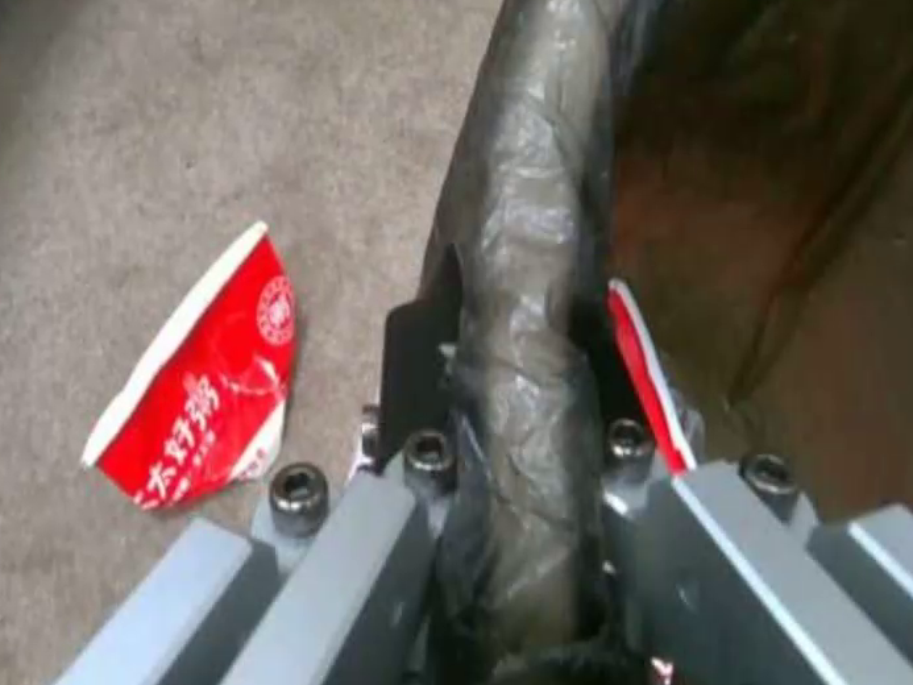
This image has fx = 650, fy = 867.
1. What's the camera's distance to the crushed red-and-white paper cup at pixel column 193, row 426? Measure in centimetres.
That's 44.1 cm.
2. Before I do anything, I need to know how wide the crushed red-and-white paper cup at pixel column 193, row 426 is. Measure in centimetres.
Best guess: 10.0 cm.
